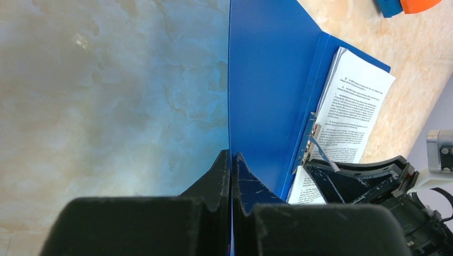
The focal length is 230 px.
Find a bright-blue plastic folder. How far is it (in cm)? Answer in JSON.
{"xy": [282, 49], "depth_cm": 27.4}
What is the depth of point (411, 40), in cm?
46.4
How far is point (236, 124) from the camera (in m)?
0.267
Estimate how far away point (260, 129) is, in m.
0.293
